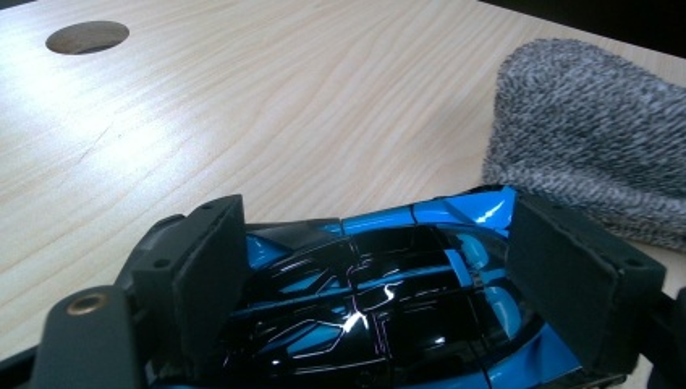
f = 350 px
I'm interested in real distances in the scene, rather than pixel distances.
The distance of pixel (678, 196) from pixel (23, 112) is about 302 millimetres.
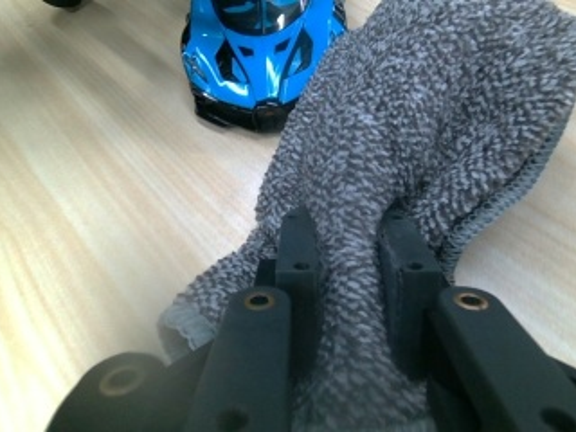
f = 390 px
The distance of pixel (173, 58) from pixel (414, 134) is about 148 millimetres.
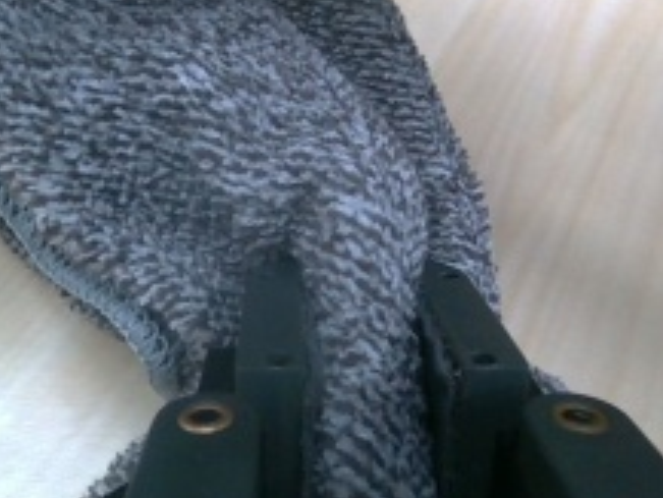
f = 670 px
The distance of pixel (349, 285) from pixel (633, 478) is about 41 millimetres.
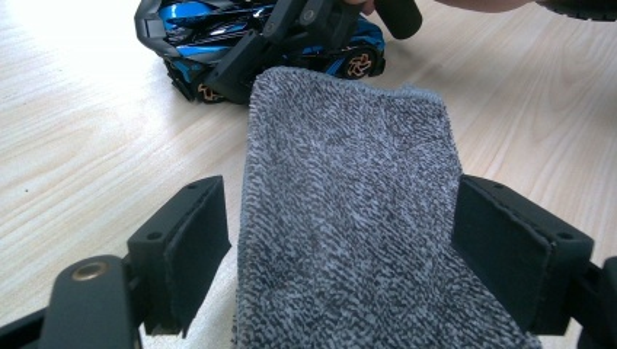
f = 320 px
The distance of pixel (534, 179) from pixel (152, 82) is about 226 millimetres.
